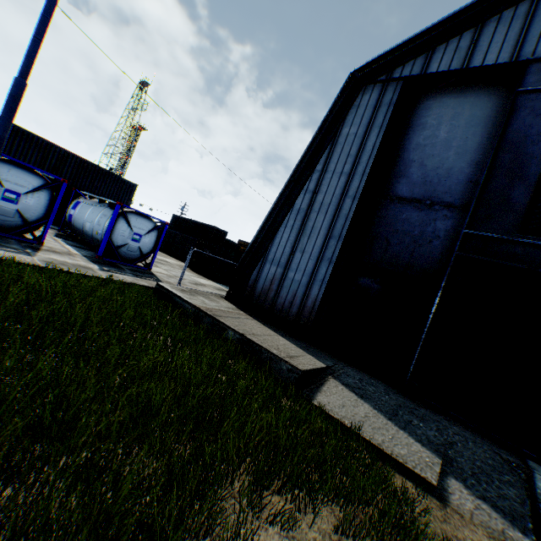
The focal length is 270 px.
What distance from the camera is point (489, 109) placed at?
8.92 metres

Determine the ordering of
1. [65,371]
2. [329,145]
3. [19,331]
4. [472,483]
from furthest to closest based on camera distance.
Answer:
[329,145] > [472,483] > [19,331] > [65,371]

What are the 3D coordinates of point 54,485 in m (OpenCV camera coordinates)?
(-1.72, 1.71, 2.15)

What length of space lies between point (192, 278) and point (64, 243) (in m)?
7.67

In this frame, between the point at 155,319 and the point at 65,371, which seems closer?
the point at 65,371

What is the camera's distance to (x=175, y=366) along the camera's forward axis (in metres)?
4.90

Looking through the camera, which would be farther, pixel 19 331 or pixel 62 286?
pixel 62 286

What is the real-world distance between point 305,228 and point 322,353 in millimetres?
5085

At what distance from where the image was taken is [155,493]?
7.83 feet

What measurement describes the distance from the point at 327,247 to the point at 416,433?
6.51m

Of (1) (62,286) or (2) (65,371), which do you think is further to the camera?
(1) (62,286)

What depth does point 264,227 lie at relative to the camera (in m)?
12.3

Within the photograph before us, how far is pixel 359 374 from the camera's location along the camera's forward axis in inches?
316

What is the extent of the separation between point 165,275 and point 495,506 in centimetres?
1596

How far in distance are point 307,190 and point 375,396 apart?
8.26 m

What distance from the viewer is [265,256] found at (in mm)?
12172

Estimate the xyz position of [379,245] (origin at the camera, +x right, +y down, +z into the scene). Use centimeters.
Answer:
(402, -92, 993)

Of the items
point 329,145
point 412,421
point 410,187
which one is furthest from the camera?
point 329,145

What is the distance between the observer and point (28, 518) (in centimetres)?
203

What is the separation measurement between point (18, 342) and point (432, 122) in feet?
42.7

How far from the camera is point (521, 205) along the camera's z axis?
24.3 feet

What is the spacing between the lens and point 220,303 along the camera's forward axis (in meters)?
11.1

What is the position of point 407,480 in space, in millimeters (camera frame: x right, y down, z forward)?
(2432, 3719, 4789)
